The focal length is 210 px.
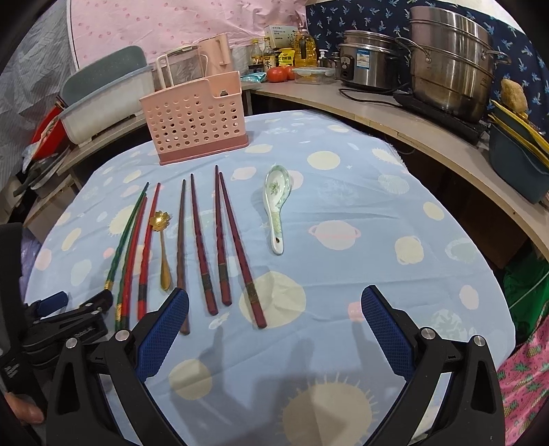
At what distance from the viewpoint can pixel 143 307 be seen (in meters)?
0.16

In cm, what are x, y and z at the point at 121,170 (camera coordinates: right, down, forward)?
(-35.5, -12.7, 39.4)

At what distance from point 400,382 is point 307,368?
2.88 inches

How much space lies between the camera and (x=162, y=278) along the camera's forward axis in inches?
7.14

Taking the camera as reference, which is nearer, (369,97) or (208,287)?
(208,287)

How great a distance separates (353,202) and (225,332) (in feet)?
0.65

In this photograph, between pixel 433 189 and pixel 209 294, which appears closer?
pixel 209 294

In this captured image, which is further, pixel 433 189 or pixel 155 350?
pixel 433 189

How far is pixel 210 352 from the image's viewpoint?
0.13 meters

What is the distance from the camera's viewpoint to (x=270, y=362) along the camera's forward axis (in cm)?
12.7

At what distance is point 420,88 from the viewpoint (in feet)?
1.33

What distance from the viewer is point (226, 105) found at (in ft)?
1.05

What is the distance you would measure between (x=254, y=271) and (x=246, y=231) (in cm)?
5.2

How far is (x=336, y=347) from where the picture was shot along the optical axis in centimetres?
13.1

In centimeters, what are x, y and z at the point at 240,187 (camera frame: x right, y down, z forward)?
(-4.6, -4.8, 28.2)

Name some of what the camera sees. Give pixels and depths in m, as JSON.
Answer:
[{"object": "maroon chopsticks", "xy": [220, 240], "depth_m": 0.211}, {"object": "curved counter", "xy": [394, 116], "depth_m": 0.423}, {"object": "rice cooker", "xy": [369, 64], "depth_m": 0.555}]

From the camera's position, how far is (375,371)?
0.366 ft

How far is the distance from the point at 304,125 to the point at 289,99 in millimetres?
210
